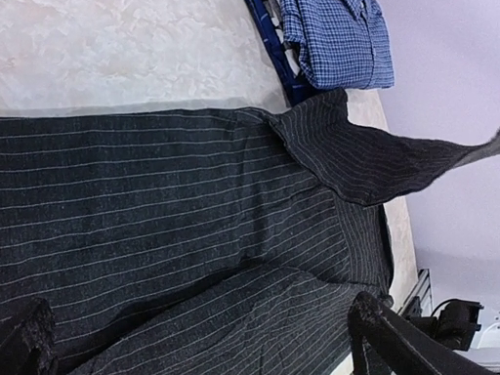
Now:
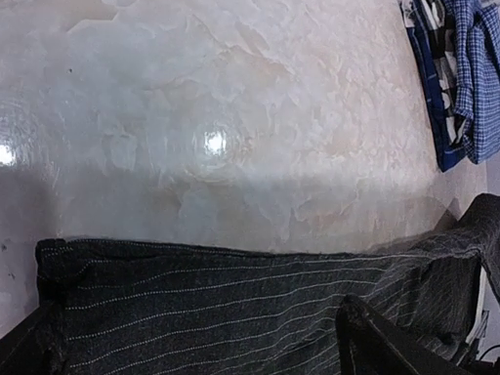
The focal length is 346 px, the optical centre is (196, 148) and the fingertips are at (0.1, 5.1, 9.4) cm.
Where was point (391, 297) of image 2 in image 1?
[220, 219]
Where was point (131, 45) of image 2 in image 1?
out of view
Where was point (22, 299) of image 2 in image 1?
out of view
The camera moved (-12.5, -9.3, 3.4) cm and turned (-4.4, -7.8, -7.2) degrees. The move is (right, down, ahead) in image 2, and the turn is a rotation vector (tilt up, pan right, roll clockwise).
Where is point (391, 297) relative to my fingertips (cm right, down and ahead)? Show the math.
Same point in image 1: (220, 219)
Lens distortion: too large to triangulate
Estimated depth ≈ 26.2 cm
Right of the camera ≈ 17.9 cm
Down from the camera ≈ 13.7 cm
From the fingertips = (right, down, depth) − fingertips = (17.9, 13.7, 26.2) − (0.1, 5.1, 9.4) = (17.8, 8.6, 16.8) cm
Would closing now pinch that exact spot? no
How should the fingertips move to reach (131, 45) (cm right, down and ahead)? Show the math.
Same point in image 1: out of view, so can't triangulate
Estimated depth ≈ 16.9 cm
Right of the camera ≈ -3.3 cm
Down from the camera ≈ -5.2 cm
From the fingertips = (right, down, depth) − fingertips = (-3.3, -5.2, 16.9) − (0.1, 5.1, 9.4) = (-3.4, -10.3, 7.5) cm
Would closing now pinch that exact spot? no
